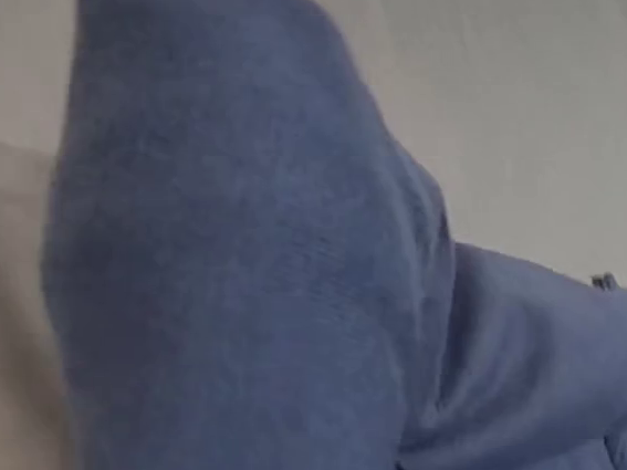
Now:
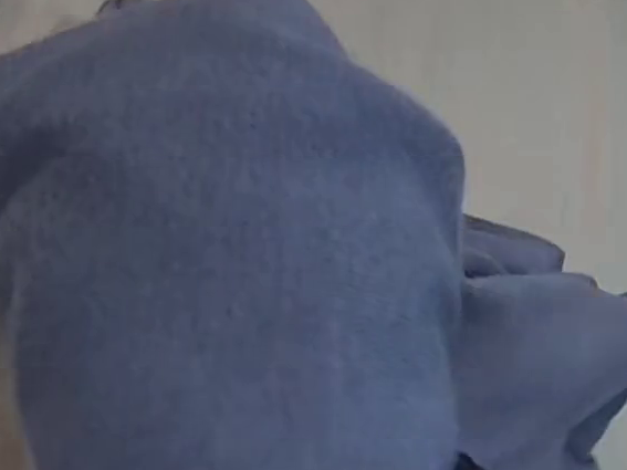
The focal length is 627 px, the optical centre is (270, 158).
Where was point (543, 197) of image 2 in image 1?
[619, 277]
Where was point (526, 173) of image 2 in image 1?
[605, 258]
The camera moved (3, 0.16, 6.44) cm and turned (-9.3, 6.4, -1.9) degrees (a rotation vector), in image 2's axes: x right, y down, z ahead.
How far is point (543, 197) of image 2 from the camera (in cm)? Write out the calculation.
Same point in image 1: (619, 277)
Lens distortion: too large to triangulate
Depth ≈ 26.5 cm
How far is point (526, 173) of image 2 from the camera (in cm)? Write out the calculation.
Same point in image 1: (605, 258)
Lens distortion: too large to triangulate
Depth ≈ 26.1 cm
